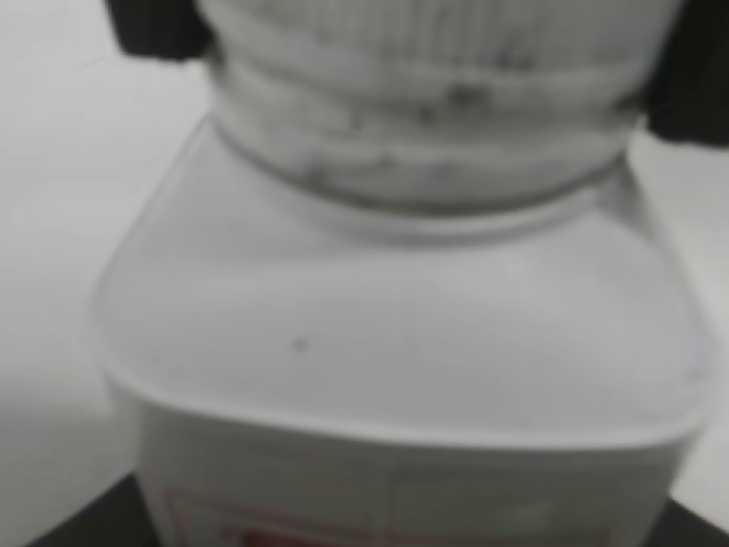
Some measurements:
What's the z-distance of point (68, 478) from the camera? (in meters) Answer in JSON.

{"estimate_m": 0.136}

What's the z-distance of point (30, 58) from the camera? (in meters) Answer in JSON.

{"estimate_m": 0.323}

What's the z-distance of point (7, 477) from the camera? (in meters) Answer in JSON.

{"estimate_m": 0.136}

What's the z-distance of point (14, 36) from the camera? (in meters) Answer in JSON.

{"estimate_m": 0.349}

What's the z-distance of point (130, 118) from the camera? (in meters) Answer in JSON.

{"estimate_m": 0.270}

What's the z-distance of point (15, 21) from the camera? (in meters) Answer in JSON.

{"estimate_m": 0.367}

